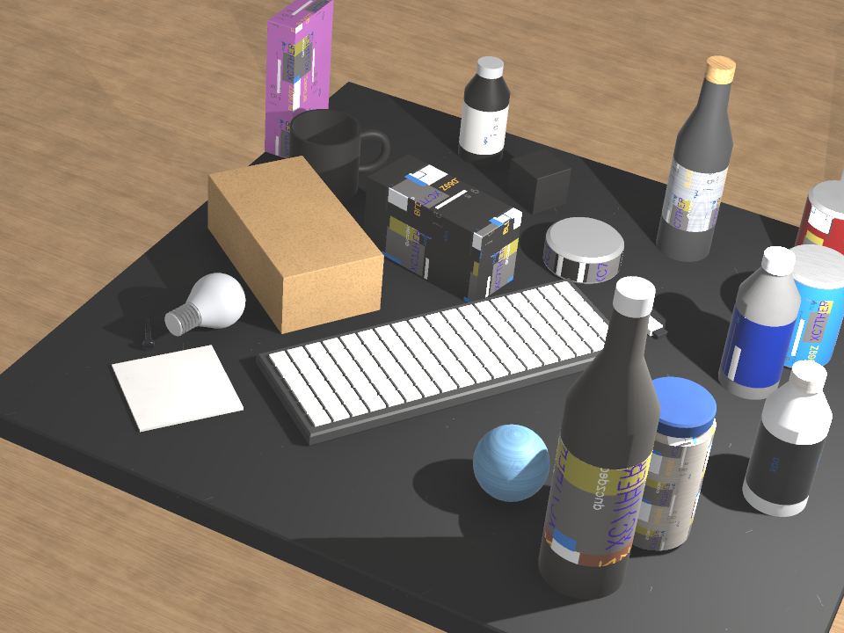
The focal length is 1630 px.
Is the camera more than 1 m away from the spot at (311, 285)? Yes.
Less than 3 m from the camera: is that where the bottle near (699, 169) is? Yes.
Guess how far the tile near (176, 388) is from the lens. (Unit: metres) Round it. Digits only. 1.6
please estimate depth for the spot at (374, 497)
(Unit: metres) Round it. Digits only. 1.5
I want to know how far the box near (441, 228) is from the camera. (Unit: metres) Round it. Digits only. 1.7
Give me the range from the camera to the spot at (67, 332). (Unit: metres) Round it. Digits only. 1.6
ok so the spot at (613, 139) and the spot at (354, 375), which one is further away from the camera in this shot spot at (613, 139)
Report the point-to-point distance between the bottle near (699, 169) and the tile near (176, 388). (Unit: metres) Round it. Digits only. 0.6
